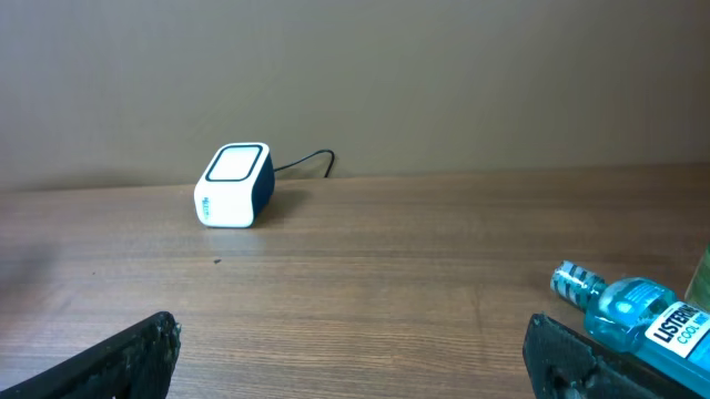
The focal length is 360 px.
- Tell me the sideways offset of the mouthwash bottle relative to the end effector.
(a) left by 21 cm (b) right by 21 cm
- b
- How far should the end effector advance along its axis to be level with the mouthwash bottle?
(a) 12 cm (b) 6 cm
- a
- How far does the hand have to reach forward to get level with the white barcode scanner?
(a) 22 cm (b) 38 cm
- b
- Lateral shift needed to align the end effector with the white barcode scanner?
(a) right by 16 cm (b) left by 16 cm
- b
